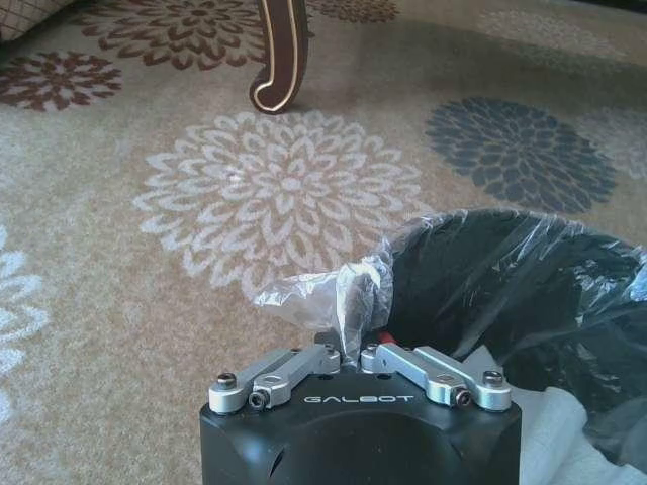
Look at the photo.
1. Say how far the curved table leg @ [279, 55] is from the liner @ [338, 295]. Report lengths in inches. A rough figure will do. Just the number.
25
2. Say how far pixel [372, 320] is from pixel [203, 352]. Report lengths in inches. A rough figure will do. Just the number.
12
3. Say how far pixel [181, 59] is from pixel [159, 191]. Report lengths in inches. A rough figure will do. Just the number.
16
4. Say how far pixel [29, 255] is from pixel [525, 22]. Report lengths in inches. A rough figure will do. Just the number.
59
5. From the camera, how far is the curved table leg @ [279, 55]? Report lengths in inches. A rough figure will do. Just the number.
27
